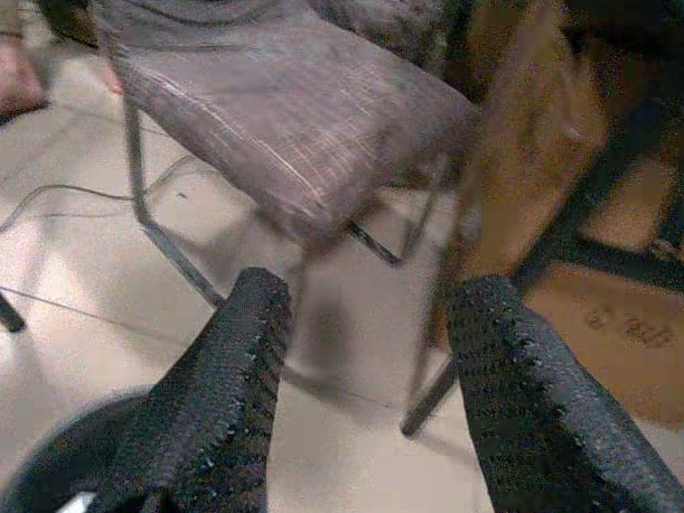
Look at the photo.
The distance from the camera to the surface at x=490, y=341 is 0.080 meters.
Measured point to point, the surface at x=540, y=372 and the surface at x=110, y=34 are 0.687 meters apart.
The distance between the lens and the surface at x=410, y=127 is 0.587 meters.
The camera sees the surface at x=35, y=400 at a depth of 0.694 meters.
